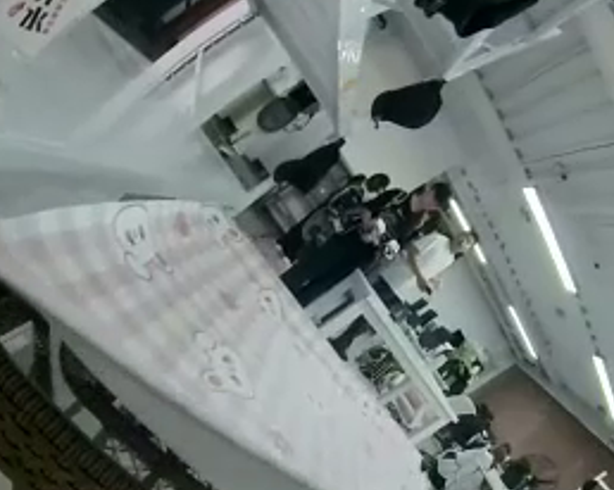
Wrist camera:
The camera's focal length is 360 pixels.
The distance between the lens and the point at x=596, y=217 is 8.7 ft.
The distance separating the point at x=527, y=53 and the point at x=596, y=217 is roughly 5.3 ft.
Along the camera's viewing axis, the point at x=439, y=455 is 9.2 ft out.
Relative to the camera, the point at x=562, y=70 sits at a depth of 8.3 ft.
